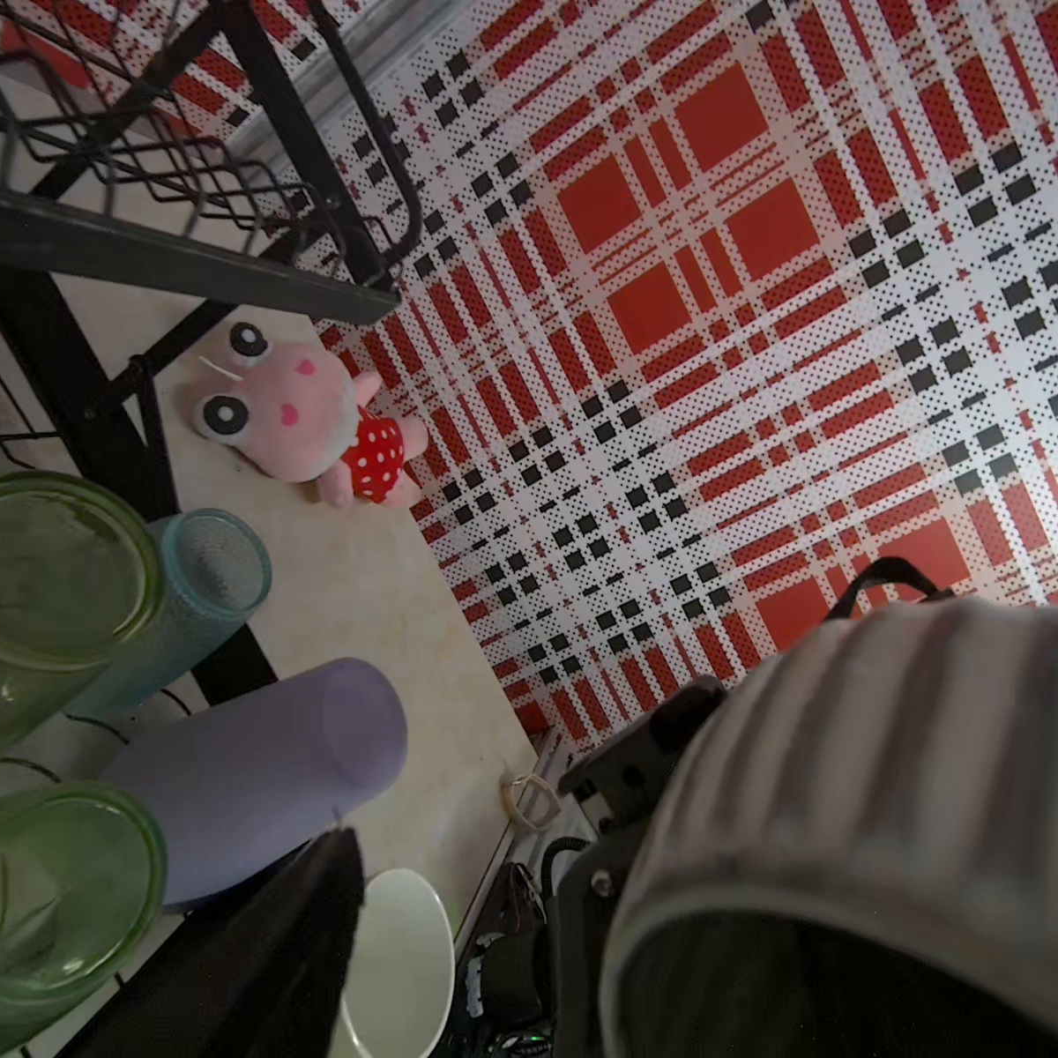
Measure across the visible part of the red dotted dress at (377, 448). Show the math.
Physical size: about 7.5 cm
Opposite edges: (361, 496), (388, 418)
Size in the image = sqrt((388 - 361)^2 + (496 - 418)^2) = 83 px
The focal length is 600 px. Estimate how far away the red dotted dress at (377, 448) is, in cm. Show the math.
Distance = focal length * physical size / size in the image = 600 * 7.5 / 83 = 54.2 cm
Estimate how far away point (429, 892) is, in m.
0.339
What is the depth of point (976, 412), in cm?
59.8
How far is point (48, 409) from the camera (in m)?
0.338
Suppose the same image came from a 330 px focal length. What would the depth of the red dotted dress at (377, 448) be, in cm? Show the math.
Distance = focal length * physical size / size in the image = 330 * 7.5 / 83 = 29.8 cm
